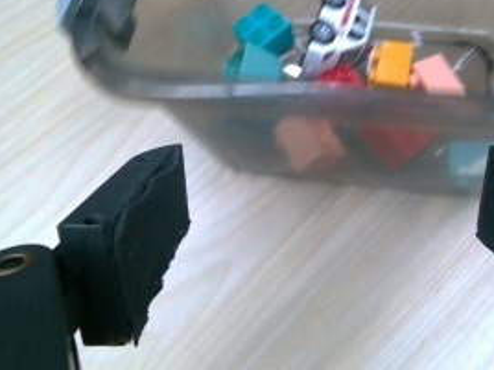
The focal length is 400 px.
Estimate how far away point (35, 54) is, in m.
0.322
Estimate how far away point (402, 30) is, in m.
0.296
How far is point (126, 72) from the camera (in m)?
0.144
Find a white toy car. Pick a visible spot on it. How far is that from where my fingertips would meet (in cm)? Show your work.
Where the fingertips would meet: pixel (332, 176), depth ≈ 11.4 cm
White toy car: pixel (340, 30), depth ≈ 24.8 cm
Ahead = object depth - fingertip depth = 24.8 - 11.4 = 13.4 cm
Right of the fingertips ≈ 1.6 cm
Down from the fingertips ≈ -8.2 cm
Total distance = sqrt(ahead^2 + right^2 + down^2) = sqrt(13.4^2 + 1.6^2 + (-8.2)^2) = 15.8 cm
